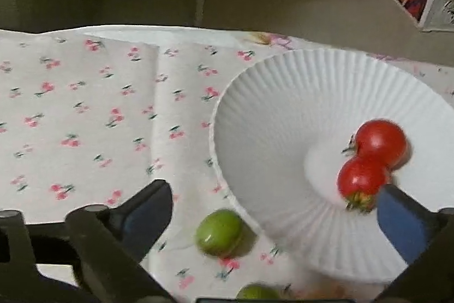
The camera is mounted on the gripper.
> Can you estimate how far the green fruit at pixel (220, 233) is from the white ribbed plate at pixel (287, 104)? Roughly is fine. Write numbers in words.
One hundred twenty-four millimetres
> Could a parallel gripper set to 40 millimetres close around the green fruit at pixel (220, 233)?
Yes
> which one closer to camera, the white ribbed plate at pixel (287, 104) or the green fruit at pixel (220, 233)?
The green fruit
